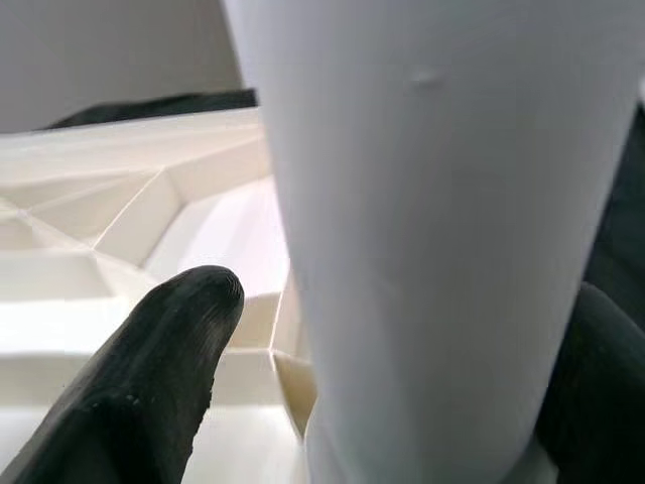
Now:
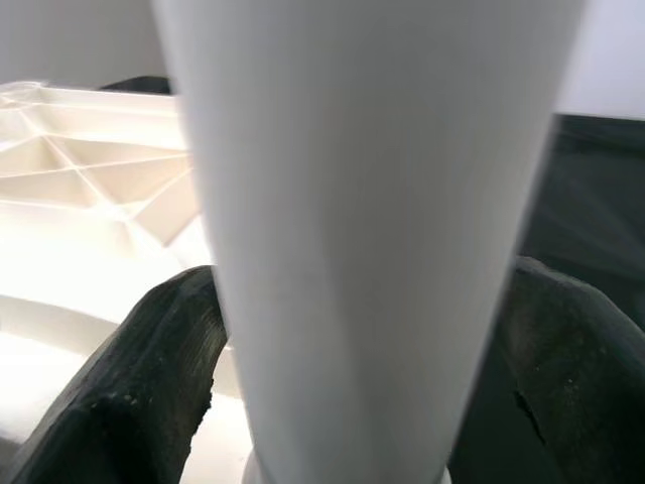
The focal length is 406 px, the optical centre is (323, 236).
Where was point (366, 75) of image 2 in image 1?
out of view
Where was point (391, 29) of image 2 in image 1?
out of view
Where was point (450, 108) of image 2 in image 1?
out of view
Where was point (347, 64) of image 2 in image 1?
out of view
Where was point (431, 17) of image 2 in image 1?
out of view
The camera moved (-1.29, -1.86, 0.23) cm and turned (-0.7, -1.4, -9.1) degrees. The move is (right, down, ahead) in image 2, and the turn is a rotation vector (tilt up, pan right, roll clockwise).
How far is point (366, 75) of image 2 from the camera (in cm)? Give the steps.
Same point in image 1: out of view, so can't triangulate
Depth by eye ~ 4.0 cm
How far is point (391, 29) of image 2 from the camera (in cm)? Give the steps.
Same point in image 1: out of view, so can't triangulate
Depth by eye ~ 3.9 cm
